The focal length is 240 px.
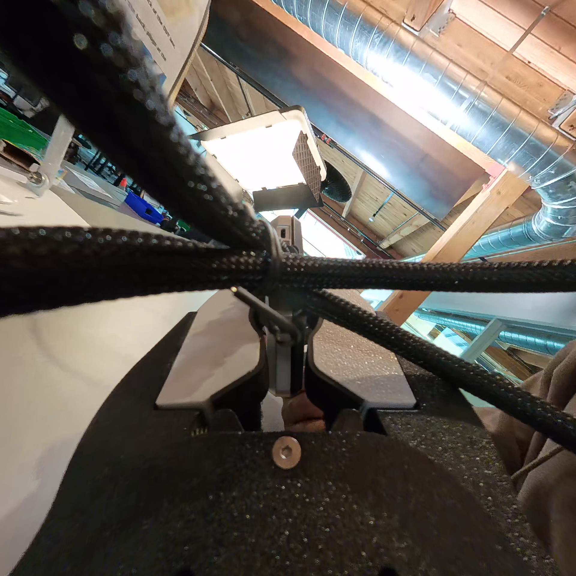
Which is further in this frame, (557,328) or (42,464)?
(557,328)

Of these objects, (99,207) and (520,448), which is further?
(99,207)

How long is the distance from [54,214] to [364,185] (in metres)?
5.14

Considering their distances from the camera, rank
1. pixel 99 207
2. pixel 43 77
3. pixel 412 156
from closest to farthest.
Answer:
pixel 43 77, pixel 99 207, pixel 412 156

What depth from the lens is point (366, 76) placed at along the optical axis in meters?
1.93

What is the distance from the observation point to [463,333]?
4.48m

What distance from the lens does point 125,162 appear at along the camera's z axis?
0.130 ft

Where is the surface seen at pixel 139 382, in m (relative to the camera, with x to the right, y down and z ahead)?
(-0.041, 0.027, 0.068)

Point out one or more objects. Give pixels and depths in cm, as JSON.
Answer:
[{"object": "white counter", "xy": [62, 358], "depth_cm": 15.0}, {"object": "grey bracket", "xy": [282, 364], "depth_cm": 11.3}]

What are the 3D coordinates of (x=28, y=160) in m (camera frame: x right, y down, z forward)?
(-1.416, -0.695, 1.316)

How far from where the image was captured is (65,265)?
39 mm

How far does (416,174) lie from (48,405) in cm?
247.9

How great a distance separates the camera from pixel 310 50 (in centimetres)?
213.7

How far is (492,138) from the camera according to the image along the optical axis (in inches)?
56.59

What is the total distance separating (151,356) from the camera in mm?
75

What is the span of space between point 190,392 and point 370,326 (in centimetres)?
5.3

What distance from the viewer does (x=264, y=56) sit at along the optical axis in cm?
223.0

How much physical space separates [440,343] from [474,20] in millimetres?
4521
